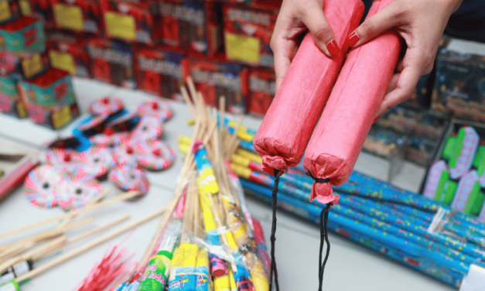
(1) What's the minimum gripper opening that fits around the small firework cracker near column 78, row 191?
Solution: 0.067 meters
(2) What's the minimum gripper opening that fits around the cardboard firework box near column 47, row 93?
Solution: 0.091 meters
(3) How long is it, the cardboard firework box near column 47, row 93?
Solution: 0.135 meters
